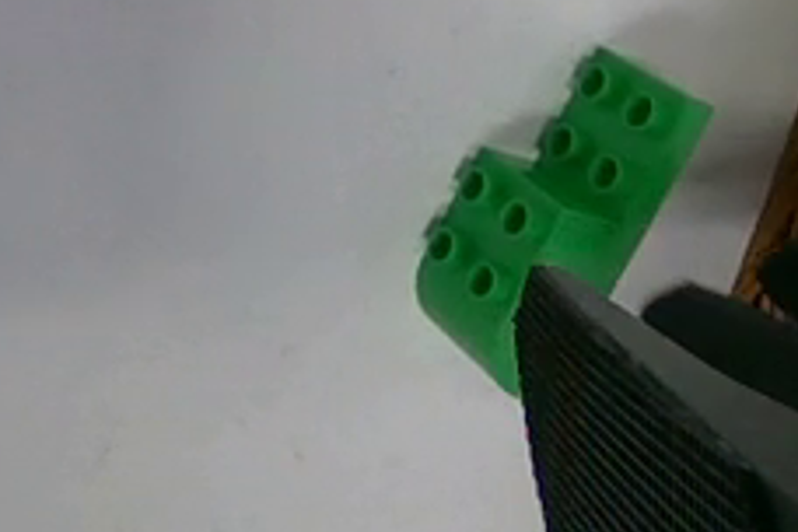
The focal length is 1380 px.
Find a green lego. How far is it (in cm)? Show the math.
Pixel: (568, 208)
Edges: (444, 329), (665, 85)
Size in pixels = √((665 - 444)² + (329 - 85)²) = 329 px
Actual size ≈ 7.5 cm
Distance = focal length × actual size / size in pixels = 1380 × 7.5 / 329 = 31.5 cm
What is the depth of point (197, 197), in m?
0.287
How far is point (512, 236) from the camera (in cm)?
30.2
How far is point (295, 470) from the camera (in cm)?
33.8
